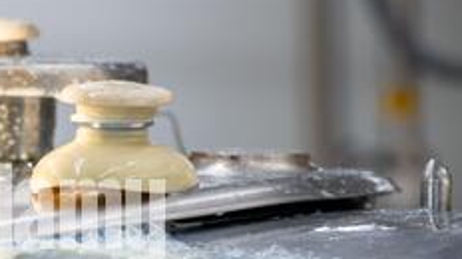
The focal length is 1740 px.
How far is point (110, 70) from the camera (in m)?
1.371
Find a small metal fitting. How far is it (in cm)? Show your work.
Pixel: (437, 194)
Edge pixels: (435, 160), (441, 228)
Span in the image = √((441 − 435)² + (228 − 160)²) = 68 px
Real span ≈ 5.0 cm
Distance = focal length × real span / span in the image = 1740 × 5.0 / 68 = 127.9 cm
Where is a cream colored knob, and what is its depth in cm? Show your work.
Pixel: (110, 148)
Edge pixels: (30, 186), (172, 98)
Span in the image = √((172 − 30)² + (186 − 98)²) = 167 px
Real span ≈ 11.5 cm
Distance = focal length × real span / span in the image = 1740 × 11.5 / 167 = 119.8 cm
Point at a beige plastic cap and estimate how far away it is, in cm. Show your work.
Pixel: (116, 100)
Edge pixels: (58, 96), (172, 100)
Span in the image = √((172 − 58)² + (100 − 96)²) = 114 px
Real span ≈ 7.9 cm
Distance = focal length × real span / span in the image = 1740 × 7.9 / 114 = 120.6 cm
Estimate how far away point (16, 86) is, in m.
1.357
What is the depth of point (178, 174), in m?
1.211
